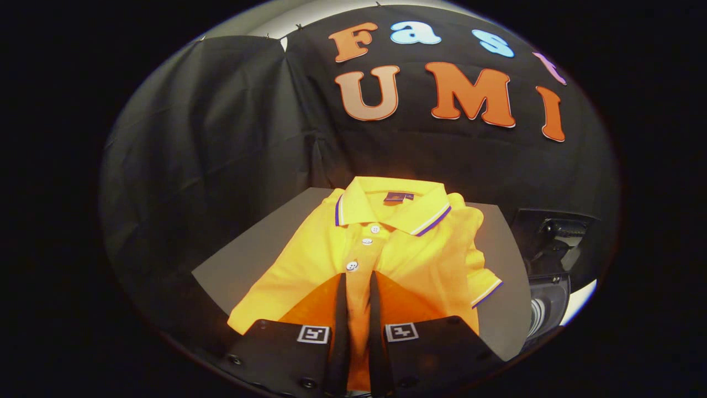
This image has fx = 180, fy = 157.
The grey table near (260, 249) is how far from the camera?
The depth is 12.4 inches.
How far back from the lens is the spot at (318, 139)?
That's 35.3 inches.
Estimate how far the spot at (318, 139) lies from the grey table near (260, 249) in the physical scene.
Approximately 30.2 inches.
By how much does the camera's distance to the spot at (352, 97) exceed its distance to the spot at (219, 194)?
Roughly 7.5 inches.
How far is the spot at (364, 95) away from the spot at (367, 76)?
Around 4.6 inches.
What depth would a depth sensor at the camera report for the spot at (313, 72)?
27.2 inches.
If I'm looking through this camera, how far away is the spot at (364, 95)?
It's about 26.8 inches away.
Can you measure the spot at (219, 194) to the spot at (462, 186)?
They're about 39.7 inches apart.
